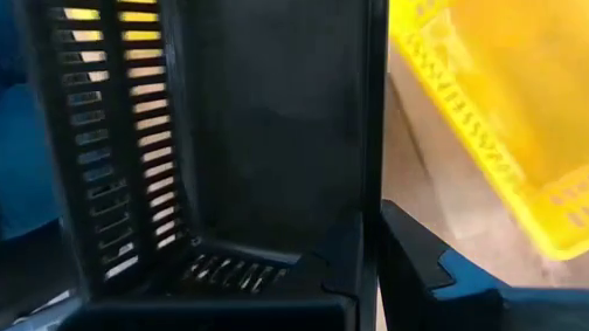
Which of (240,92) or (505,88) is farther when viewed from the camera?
(505,88)

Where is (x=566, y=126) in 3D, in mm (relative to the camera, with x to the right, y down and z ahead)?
(153, -22, 198)

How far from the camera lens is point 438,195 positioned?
0.764ft

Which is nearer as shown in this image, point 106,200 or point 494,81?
point 106,200

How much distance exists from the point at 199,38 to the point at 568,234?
0.187 metres

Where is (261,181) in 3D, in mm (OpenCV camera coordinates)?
(-14, 7, 163)

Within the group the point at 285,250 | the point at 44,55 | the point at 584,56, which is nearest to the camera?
the point at 44,55

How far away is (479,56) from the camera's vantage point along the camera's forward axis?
21.0 centimetres

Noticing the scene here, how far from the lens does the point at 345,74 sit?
13.7cm

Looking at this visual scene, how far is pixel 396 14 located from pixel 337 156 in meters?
0.091

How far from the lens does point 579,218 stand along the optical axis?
172 mm

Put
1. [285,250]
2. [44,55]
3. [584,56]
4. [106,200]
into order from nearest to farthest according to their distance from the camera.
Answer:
[44,55], [106,200], [285,250], [584,56]

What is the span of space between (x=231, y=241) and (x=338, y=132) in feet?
0.236

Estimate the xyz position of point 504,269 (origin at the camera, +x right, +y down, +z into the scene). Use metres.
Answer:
(0.130, 0.065, 0.225)

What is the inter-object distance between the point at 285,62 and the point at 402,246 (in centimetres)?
9.2

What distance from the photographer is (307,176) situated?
15.4 cm

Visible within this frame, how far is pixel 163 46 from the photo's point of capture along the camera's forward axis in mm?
158

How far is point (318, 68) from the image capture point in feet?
0.459

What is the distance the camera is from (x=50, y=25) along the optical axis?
0.415 feet

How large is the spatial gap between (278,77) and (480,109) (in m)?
0.135

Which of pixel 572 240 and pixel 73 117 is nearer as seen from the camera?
pixel 73 117

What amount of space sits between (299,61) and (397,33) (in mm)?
64

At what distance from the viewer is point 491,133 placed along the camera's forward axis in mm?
211
